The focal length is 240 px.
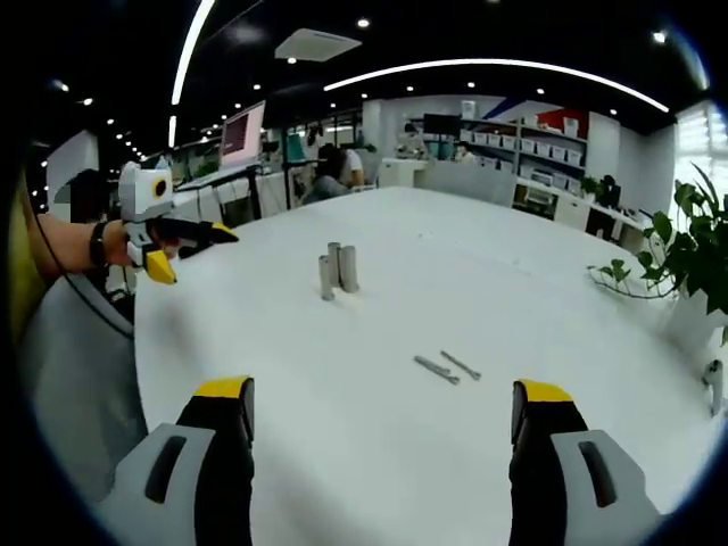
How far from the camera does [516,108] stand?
3.428m

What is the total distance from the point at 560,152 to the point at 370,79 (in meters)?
4.341

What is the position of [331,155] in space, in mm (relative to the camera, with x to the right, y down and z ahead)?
(-396, -1124, 1986)

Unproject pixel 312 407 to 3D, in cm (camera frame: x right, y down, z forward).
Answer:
(-5.5, 11.3, 18.5)

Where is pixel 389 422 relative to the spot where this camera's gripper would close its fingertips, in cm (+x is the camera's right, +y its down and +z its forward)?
(0.8, 5.8, 4.9)

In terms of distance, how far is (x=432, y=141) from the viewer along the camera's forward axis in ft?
11.954

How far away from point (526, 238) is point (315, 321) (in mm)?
580

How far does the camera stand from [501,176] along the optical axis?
885mm

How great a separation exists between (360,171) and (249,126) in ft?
5.044

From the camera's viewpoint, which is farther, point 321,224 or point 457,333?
point 321,224

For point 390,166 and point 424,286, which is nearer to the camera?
point 424,286

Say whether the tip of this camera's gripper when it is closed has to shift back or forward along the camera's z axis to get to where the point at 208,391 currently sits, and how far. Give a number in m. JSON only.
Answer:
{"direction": "back", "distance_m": 0.061}

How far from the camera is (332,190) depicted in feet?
6.763

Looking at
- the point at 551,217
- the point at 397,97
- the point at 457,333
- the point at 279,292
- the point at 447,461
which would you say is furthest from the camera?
the point at 397,97

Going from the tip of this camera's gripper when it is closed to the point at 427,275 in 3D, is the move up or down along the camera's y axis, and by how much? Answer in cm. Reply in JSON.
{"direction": "up", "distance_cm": 6.6}

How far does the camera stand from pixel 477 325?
277 millimetres

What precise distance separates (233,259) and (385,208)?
0.494 m

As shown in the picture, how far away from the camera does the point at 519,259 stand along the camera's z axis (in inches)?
17.45

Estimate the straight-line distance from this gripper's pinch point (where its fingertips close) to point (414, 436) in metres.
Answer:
0.080

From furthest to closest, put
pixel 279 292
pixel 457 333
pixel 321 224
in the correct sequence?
pixel 321 224, pixel 279 292, pixel 457 333

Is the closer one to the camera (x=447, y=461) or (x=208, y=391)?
(x=208, y=391)

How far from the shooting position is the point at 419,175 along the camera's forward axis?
3.707m

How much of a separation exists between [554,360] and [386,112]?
251.31 inches

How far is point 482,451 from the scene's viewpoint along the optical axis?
14.2 cm

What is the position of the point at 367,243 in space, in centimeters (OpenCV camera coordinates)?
(-1.4, -7.1, 50.1)

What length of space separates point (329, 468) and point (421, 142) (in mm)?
4963

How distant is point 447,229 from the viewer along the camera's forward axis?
59.0cm
